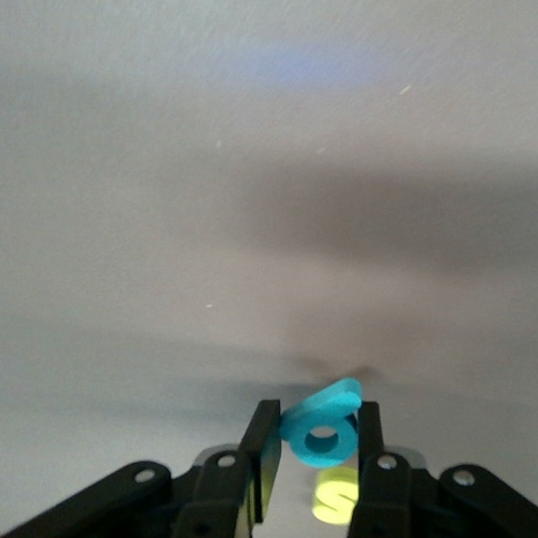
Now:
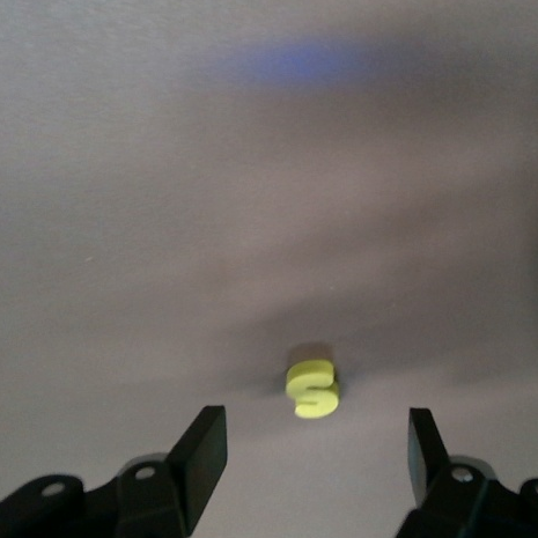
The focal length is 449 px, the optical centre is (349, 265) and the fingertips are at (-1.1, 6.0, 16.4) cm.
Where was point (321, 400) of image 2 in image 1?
[342, 508]
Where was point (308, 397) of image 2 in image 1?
[332, 502]
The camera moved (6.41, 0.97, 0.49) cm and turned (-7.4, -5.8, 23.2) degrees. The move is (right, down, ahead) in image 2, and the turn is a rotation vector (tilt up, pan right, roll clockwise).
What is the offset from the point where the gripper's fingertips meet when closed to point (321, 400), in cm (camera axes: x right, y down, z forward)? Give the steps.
Match in image 1: (342, 508)
Lens distortion: small
Without the rotation = (342, 508) rotated by (7.4, 5.8, -23.2) degrees = (467, 417)
Shift in x = 467 - 321 = 146 px
Pixels from centre = 467 - 349 = 118 px
Depth = (focal length · move right - pixels from centre · move ahead) / shift = (449 · 6.41 - 118 · 0.49) / 146 = (2878.09 - 57.82) / 146 = 2820.27 / 146 = 19.3 cm
Right of the camera = (x - centre x) · depth / focal length = (321 - 349) · 19.3 / 449 = -1.2 cm
Down from the camera = (y - centre y) · depth / focal length = (400 - 265) · 19.3 / 449 = 5.8 cm
From the fingertips = (right, down, depth) - fingertips = (-1.2, 5.8, 19.3) - (-1.1, 6.0, 16.4) = (-0.1, -0.2, 2.9) cm
Is that point where the fingertips would close? no
